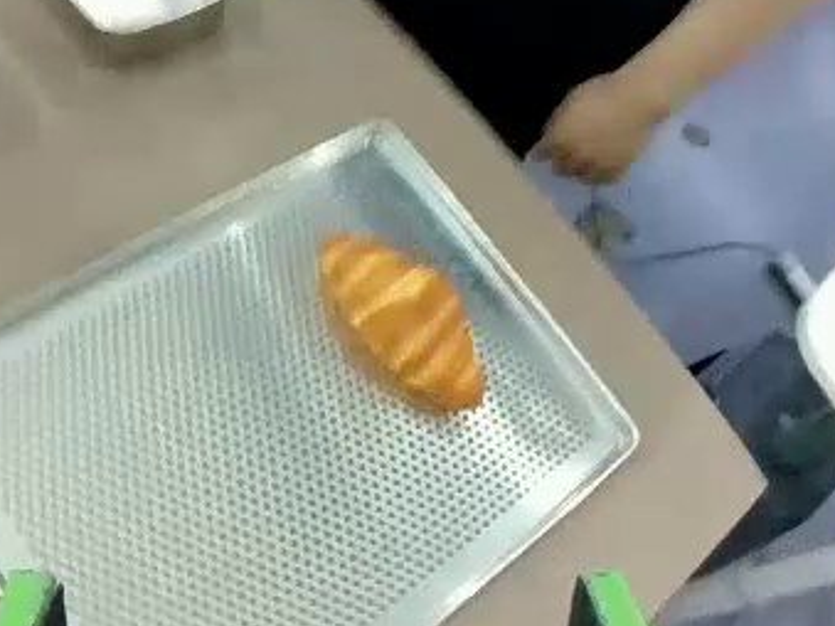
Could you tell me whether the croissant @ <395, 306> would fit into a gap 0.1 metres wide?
yes

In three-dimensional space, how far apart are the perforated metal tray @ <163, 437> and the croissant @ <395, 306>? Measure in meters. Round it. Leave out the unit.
0.16

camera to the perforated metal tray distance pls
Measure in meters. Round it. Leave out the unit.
0.54

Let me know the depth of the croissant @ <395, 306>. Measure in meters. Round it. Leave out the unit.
0.56

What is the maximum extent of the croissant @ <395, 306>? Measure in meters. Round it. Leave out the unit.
0.14

